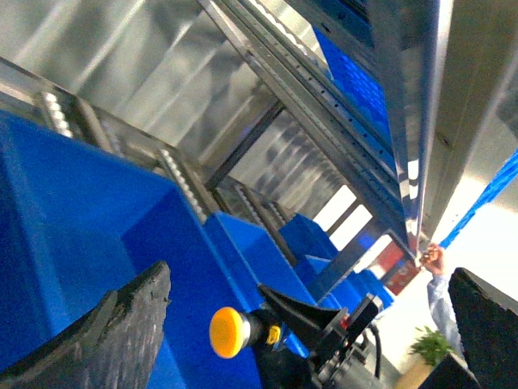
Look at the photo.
[request] Where's the yellow button @ 226,324 relative to the claw, left or right? Answer in JSON.
[reply] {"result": "left"}
[request] Estimate how far from the lens the yellow button @ 226,324 is. Give it in inches. Answer in JSON.
[reply] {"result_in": 11.8}
[request] How far is the yellow button @ 226,324 displaced vertically from the end effector's aim, in the end effector frame? Give it in inches. Answer in JSON. Positive means up.
[reply] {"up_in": -6.9}
